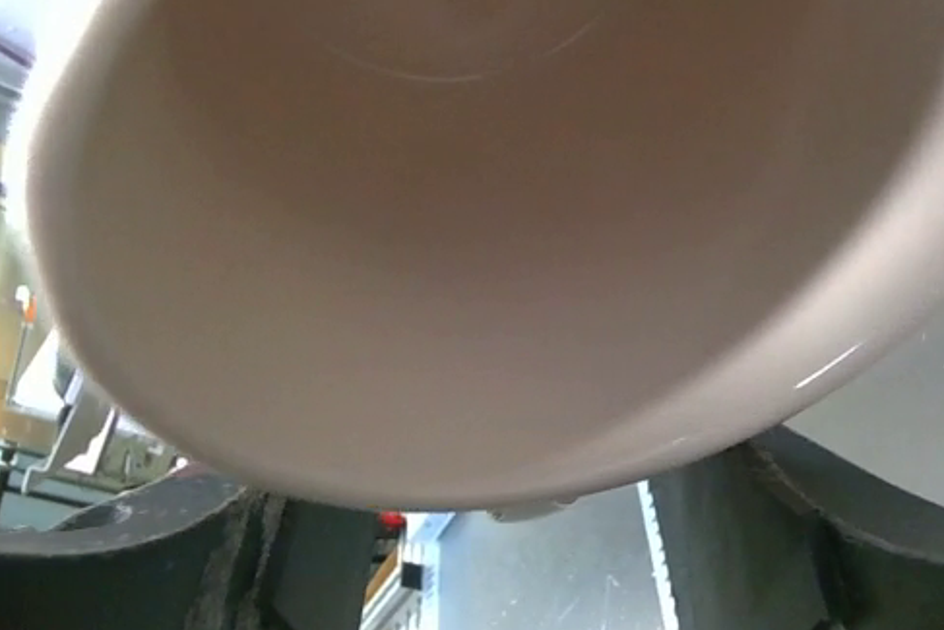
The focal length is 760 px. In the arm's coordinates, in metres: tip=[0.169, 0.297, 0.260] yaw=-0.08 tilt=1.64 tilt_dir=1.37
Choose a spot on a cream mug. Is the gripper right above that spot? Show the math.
Cream mug: at (572, 22)
Going straight down, the gripper lands: right of the picture
Error right in the picture ≈ 0.050 m, ignoring height (the point only appears left of the landing spot because of the viewpoint)
Error up in the picture ≈ 0.035 m
Picture right, in the arm's axes = (cos(yaw), sin(yaw)) = (cos(-0.08), sin(-0.08)) = (0.997, -0.080)
Picture up, in the arm's axes = (-sin(yaw), cos(yaw)) = (0.080, 0.997)
Move = error right × picture right + error up × picture up = 0.050 × (0.997, -0.080) + 0.035 × (0.080, 0.997) = (0.053, 0.031) m
Goal = tip + move = (0.169, 0.297) + (0.053, 0.031) = (0.222, 0.328) m
Length of the move = √(0.053² + 0.031²) = 0.061 m
Lined up (within 0.02 m)? 0.061 ≥ 0.02, so no
